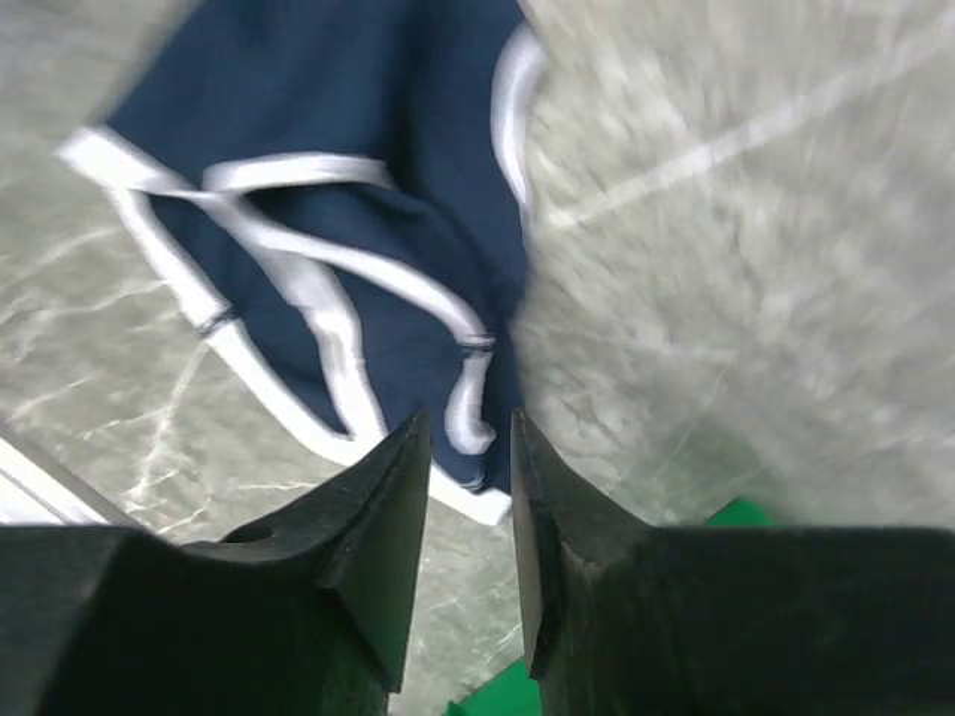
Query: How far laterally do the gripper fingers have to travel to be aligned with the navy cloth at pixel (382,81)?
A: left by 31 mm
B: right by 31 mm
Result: A
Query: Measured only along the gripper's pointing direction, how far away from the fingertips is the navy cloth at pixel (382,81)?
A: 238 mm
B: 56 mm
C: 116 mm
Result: C
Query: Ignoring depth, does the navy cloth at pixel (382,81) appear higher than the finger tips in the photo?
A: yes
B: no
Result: A
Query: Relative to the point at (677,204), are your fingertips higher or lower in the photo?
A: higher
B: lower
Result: B
